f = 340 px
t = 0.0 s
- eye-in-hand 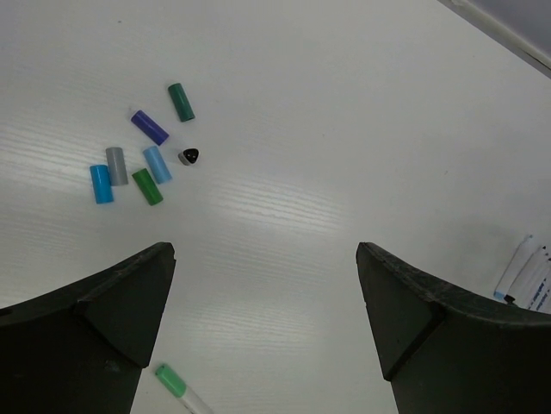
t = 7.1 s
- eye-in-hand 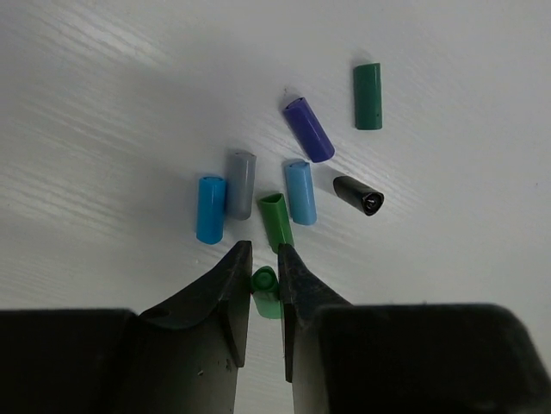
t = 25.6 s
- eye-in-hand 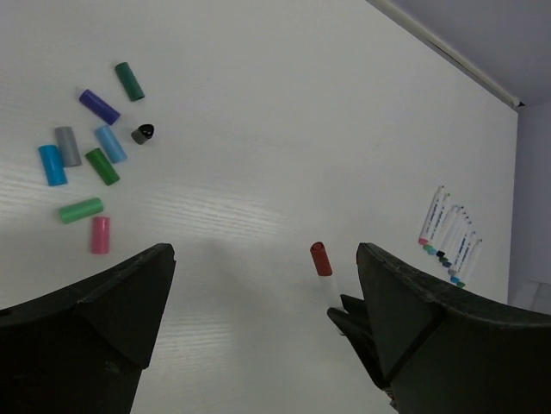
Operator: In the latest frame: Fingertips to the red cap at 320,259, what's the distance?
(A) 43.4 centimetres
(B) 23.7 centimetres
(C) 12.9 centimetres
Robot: (C) 12.9 centimetres
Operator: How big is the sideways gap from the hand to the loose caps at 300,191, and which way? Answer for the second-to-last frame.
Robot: right by 1.7 centimetres
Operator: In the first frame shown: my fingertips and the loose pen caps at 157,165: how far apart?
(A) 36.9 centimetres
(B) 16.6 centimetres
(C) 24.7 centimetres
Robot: (B) 16.6 centimetres
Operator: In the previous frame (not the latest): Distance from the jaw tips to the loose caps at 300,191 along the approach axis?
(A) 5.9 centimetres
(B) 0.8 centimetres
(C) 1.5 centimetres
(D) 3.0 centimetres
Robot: (D) 3.0 centimetres
